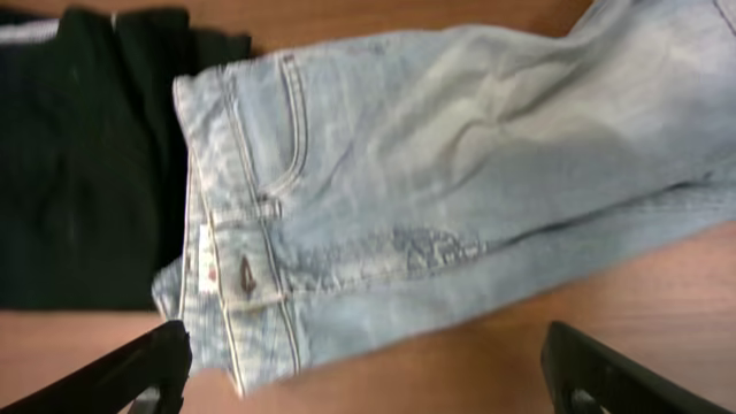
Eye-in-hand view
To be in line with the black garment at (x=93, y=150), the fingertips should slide 0.22 m left.
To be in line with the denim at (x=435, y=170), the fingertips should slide 0.05 m right.
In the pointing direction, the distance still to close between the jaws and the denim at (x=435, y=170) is 0.20 m.
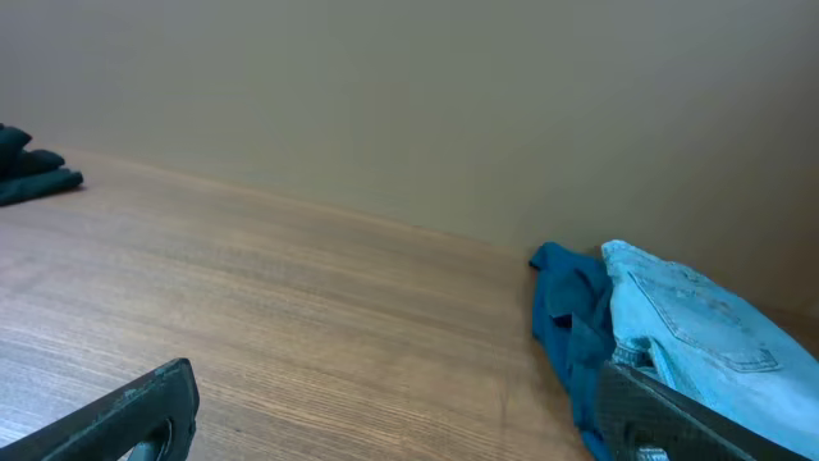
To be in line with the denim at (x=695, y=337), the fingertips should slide 0.28 m right.
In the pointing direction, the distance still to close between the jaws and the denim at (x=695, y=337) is 0.25 m.
